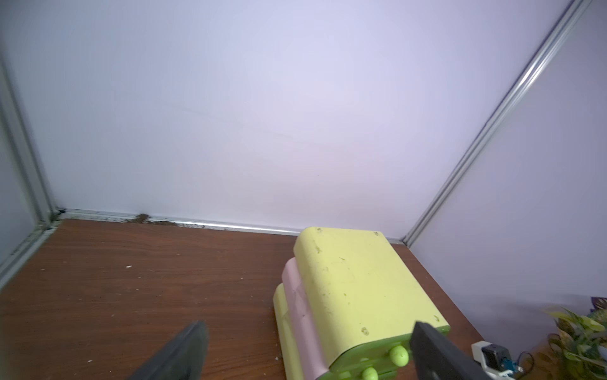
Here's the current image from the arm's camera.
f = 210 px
The surface at 385,326 appears at a camera distance of 276 millimeters.
In this photo, of the surface at 456,65 and the surface at 415,227, the one closer to the camera is the surface at 456,65.
Along the camera's viewing axis, the surface at 505,52 is 593 millimeters out.
In camera coordinates, the surface at 426,36 has a depth of 514 millimeters.
Straight-line distance, the surface at 442,152 to the surface at 196,189: 810 millimeters.
